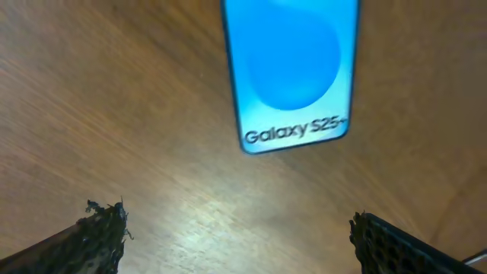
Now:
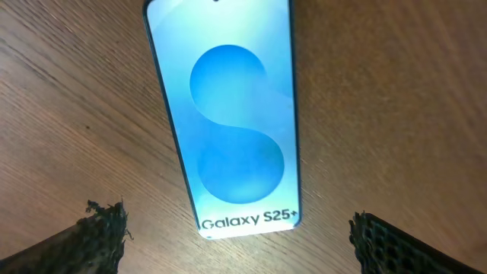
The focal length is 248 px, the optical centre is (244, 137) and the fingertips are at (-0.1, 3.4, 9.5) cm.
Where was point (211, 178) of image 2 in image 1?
[261, 78]
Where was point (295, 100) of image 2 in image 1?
out of view
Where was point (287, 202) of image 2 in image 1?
[337, 107]
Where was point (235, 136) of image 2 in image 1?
[293, 23]
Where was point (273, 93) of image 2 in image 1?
out of view
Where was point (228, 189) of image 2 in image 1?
[278, 92]
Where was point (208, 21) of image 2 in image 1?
out of view
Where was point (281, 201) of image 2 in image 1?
[331, 106]
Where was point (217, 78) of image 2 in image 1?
out of view
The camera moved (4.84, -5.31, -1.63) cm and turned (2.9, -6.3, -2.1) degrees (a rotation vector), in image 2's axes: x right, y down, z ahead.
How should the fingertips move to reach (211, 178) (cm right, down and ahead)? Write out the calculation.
Match in image 1: (261, 78)
Lens distortion: small
Without the rotation = (261, 78) rotated by (-2.9, 6.3, 2.1) degrees = (290, 92)
Disparity in y = 92 - 178 = -86 px
Pixels from centre = 92 - 137 = -45 px
Depth = (focal length · move down - pixels from centre · move ahead) / disparity = (248 · (-5.31) - (-45) · (-1.63)) / (-86) = (-1316.88 - 73.35) / (-86) = -1390.23 / (-86) = 16.2 cm
Right of the camera = (x - centre x) · depth / focal length = (211 - 244) · 16.2 / 248 = -2.2 cm
Down from the camera = (y - centre y) · depth / focal length = (178 - 137) · 16.2 / 248 = 2.7 cm
Offset = (right, down, depth) - fingertips = (-2.2, 2.7, 16.2) - (-0.1, 3.4, 9.5) = (-2.1, -0.7, 6.7) cm
Would the fingertips close on that exact spot? no
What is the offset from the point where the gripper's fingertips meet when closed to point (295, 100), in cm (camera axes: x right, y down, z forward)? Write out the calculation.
Match in image 1: out of view, so can't triangulate
Estimated depth ≈ 14.5 cm
Right of the camera = (x - centre x) · depth / focal length = (295 - 244) · 14.5 / 248 = 3.0 cm
Down from the camera = (y - centre y) · depth / focal length = (100 - 137) · 14.5 / 248 = -2.2 cm
Offset = (right, down, depth) - fingertips = (3.0, -2.2, 14.5) - (-0.1, 3.4, 9.5) = (3.1, -5.6, 5.0) cm
Would the fingertips close on that exact spot? no
